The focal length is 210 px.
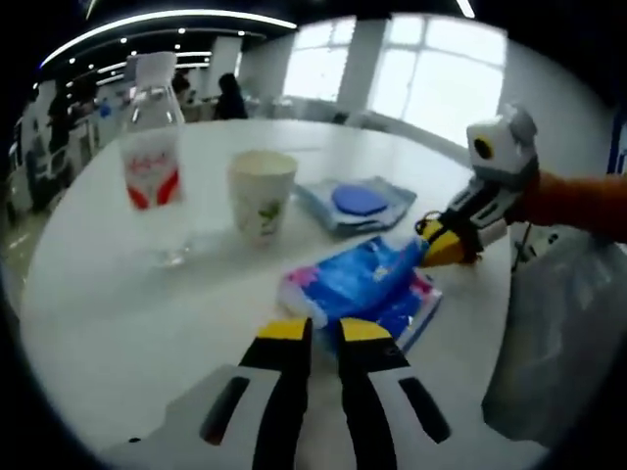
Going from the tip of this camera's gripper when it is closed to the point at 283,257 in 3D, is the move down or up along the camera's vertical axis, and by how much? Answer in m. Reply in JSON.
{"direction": "up", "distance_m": 0.024}

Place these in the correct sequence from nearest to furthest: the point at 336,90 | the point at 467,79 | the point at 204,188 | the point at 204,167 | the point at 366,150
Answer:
the point at 204,188 < the point at 204,167 < the point at 366,150 < the point at 467,79 < the point at 336,90

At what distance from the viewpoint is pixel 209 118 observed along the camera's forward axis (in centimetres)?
225.4

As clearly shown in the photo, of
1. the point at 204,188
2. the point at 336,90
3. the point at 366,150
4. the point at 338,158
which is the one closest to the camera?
the point at 204,188

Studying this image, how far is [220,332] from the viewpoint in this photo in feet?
0.399

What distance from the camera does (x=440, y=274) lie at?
222mm

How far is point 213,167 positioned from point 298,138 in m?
0.396

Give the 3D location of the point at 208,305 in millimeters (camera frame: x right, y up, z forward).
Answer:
(-88, -59, 135)

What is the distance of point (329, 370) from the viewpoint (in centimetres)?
11.6

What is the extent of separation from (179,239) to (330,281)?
0.163 meters

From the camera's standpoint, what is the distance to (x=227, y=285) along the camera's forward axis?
15.6 centimetres

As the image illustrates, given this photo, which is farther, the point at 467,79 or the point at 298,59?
the point at 298,59

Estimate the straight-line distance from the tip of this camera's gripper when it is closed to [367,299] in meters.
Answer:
0.034

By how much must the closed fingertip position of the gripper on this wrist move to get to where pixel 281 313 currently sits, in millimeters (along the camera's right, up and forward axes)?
(-28, -14, 24)

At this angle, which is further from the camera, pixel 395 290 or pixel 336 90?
pixel 336 90

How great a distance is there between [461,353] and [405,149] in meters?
1.171

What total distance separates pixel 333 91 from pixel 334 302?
3684 mm

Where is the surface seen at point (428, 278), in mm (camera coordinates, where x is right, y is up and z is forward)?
(107, -49, 186)

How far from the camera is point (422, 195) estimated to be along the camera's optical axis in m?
0.448

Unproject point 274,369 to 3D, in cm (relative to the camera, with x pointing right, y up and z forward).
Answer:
(-1.8, -5.3, 6.5)

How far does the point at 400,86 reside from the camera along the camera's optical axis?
6.980 feet

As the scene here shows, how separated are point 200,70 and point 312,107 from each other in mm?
4075

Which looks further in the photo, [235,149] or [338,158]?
[338,158]

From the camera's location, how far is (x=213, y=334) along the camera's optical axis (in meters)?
0.118

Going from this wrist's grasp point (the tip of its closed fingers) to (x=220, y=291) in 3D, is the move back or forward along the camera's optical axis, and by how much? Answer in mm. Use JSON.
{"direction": "forward", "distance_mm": 25}

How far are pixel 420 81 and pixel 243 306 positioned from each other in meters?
2.903

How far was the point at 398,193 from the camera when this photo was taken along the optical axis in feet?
1.195
